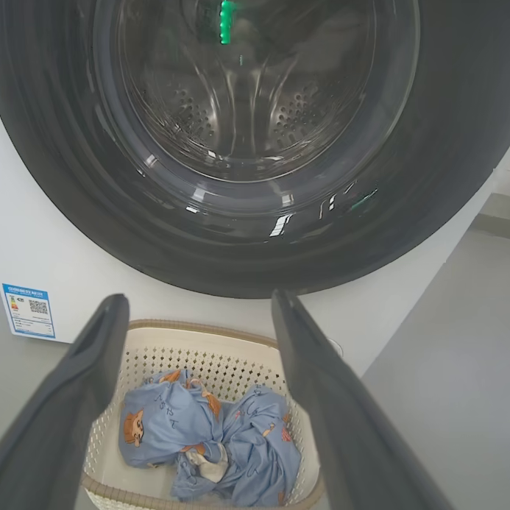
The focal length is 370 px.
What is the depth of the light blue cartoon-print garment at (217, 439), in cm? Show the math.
Physical size ≈ 21.5 cm
Edge pixels: (123, 426), (297, 451)
Size in the image = √((297 − 123)² + (451 − 426)²) = 176 px
Distance = focal length × physical size / size in the image = 370 × 21.5 / 176 = 45.2 cm
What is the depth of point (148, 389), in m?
0.467
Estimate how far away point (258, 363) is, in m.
0.521
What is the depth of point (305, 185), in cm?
42.1
